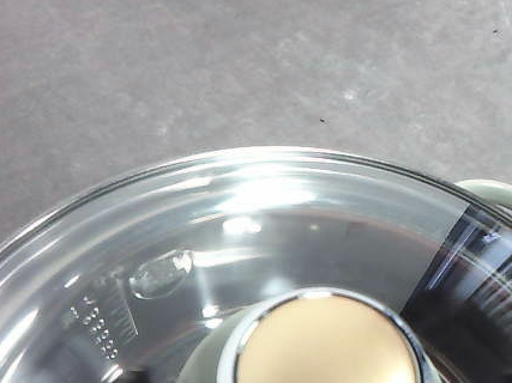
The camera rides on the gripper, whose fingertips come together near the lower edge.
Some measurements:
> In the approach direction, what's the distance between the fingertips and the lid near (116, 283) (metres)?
About 0.064 m.
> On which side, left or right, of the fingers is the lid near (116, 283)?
Left.
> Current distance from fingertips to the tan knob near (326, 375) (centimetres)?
About 1.7 cm.
